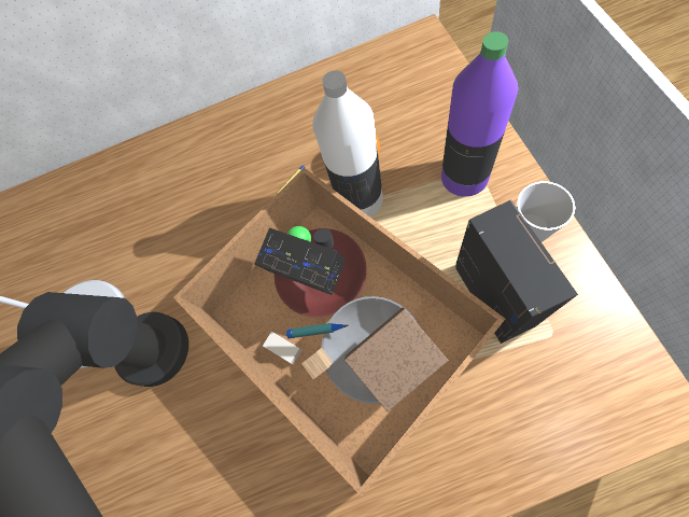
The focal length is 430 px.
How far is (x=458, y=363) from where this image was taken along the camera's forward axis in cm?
68.8

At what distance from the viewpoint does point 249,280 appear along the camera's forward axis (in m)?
0.79

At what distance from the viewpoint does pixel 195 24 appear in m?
0.79

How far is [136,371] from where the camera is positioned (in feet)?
2.38

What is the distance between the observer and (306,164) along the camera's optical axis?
870mm

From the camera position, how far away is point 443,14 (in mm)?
1844

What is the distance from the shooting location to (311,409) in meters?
0.69

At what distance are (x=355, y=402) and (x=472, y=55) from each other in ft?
5.18

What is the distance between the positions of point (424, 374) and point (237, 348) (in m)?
0.30

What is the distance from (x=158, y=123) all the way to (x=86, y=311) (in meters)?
0.55

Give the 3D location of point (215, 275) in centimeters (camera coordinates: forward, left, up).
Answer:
(71.0, 21.4, -2.8)

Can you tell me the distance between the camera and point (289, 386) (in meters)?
0.71

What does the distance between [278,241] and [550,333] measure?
459 mm

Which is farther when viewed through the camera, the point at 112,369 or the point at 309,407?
the point at 112,369

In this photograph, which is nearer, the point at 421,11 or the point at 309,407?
the point at 309,407

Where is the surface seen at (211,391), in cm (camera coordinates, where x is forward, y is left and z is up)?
(73.1, 22.8, -22.8)

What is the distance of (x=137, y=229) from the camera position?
87.1 cm

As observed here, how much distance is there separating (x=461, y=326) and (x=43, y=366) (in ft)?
1.92

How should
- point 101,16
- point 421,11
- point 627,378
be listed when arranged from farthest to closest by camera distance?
point 421,11
point 101,16
point 627,378

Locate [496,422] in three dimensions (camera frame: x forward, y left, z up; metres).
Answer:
(0.652, -0.233, -0.251)

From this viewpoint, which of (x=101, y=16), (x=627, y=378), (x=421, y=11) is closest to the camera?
(x=627, y=378)

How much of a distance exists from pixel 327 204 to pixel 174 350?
36.7cm
